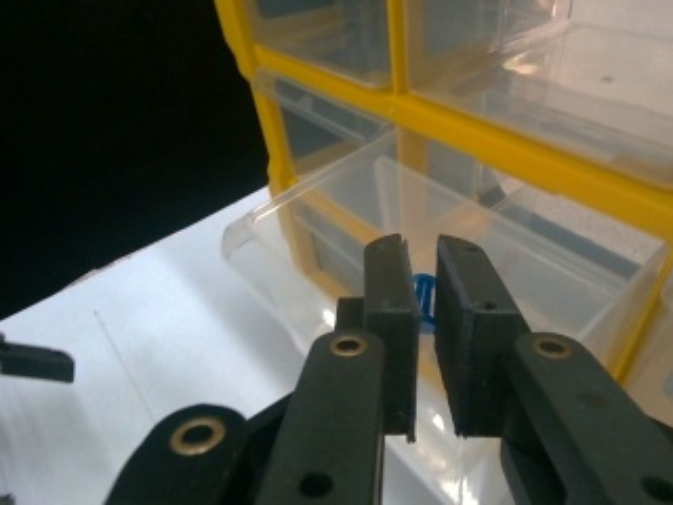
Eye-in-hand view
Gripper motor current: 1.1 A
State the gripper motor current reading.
The gripper motor current is 1.1 A.
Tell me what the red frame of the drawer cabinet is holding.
The cabinet's frame is yellow, not red, and it holds clear plastic drawers.
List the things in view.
Black gripper, yellow-framed cabinet, clear drawers, small blue object, white surface
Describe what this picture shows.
A black robotic gripper is positioned in front of a yellow-framed cabinet with clear plastic drawers, one of which is pulled open above a white surface, with a small blue object visible between the fingers.
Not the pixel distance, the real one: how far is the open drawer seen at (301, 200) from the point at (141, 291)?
Straight line: 323mm.
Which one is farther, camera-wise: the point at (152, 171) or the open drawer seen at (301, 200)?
Probably the point at (152, 171).
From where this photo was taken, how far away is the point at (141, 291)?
It's roughly 454mm from the lens.
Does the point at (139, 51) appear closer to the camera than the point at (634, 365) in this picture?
Nope
